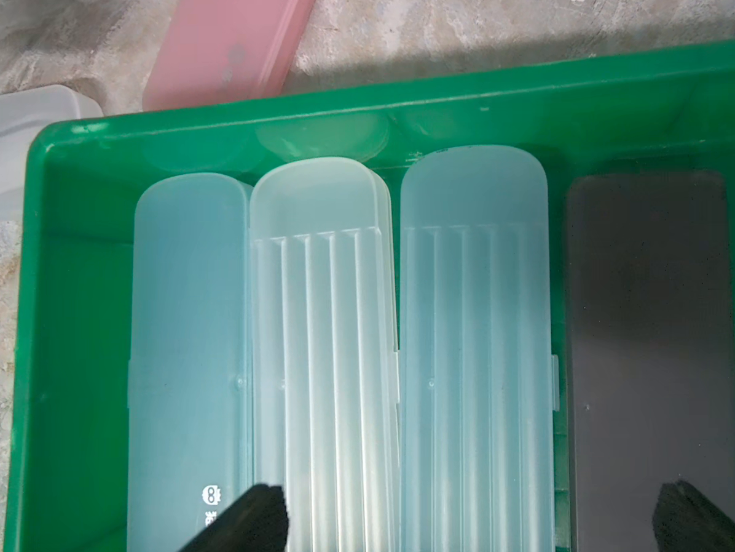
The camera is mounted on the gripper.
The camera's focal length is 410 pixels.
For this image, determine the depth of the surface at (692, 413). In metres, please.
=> About 0.149 metres
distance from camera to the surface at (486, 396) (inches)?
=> About 7.5 inches
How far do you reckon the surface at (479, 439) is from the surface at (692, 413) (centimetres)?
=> About 9.3 centimetres
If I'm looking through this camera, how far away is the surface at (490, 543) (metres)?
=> About 0.184 metres
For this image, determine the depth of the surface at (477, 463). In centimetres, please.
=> About 18.9 centimetres
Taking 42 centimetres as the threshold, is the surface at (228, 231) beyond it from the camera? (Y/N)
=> N
